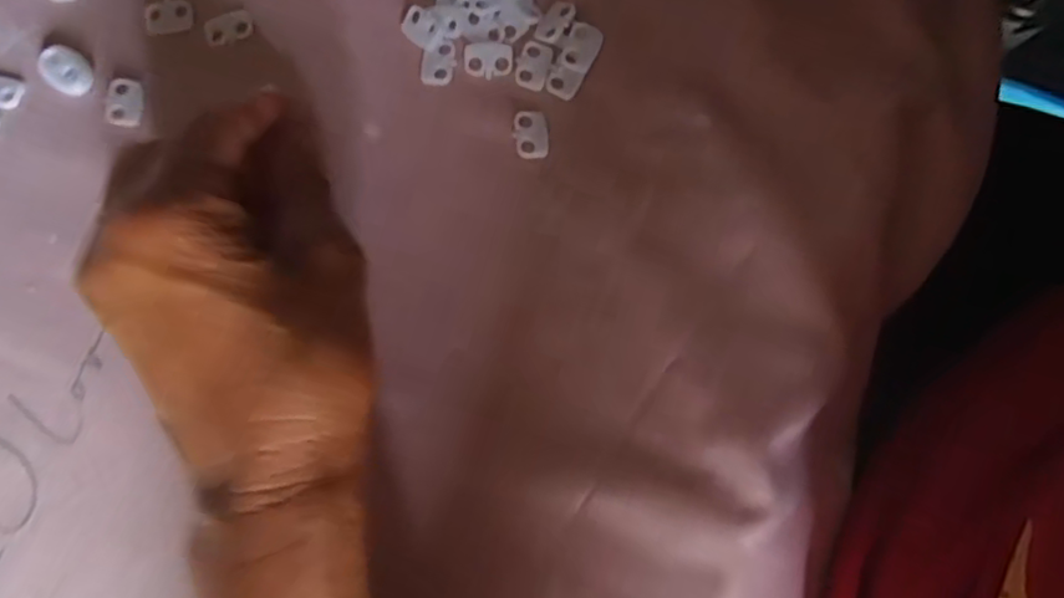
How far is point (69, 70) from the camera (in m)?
0.279
